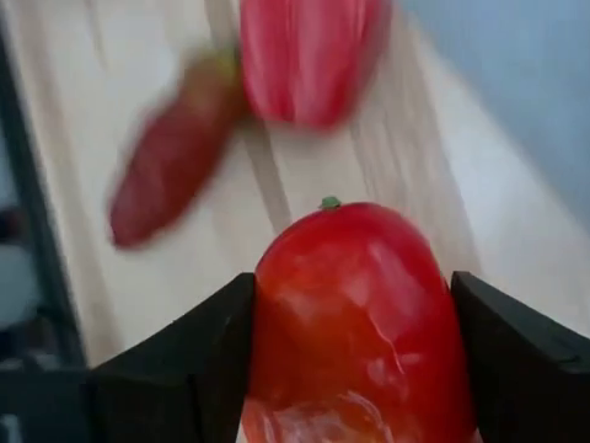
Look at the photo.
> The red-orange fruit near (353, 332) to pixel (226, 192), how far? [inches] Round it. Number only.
6
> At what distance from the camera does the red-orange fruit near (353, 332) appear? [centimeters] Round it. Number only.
8
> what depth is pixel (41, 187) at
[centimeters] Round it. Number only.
24
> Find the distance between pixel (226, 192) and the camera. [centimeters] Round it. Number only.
22
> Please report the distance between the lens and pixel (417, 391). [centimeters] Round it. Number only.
7
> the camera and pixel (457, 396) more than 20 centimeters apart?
no
